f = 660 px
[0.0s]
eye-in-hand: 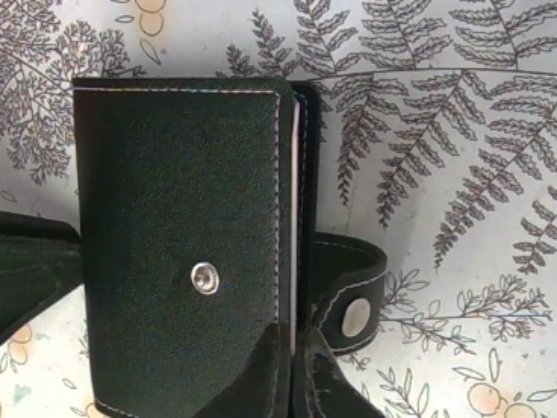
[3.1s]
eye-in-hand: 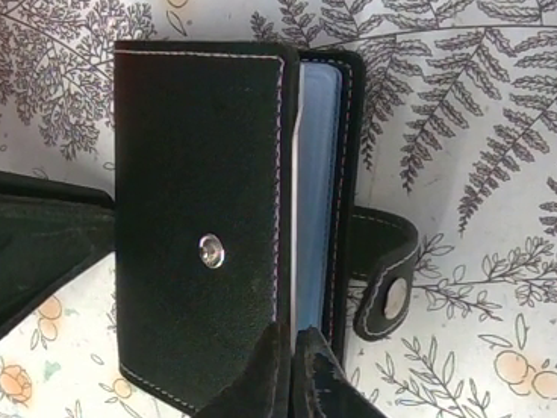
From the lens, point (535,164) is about 6 inches away.
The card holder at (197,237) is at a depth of 7 inches.
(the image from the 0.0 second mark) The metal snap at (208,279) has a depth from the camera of 7 inches.
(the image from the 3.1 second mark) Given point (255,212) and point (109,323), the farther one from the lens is point (109,323).
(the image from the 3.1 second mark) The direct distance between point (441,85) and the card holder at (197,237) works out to 3 inches.
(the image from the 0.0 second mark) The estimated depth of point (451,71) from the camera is 7 inches.
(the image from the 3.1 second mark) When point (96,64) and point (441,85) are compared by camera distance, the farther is point (96,64).
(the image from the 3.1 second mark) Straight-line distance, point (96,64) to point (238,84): 3 inches.
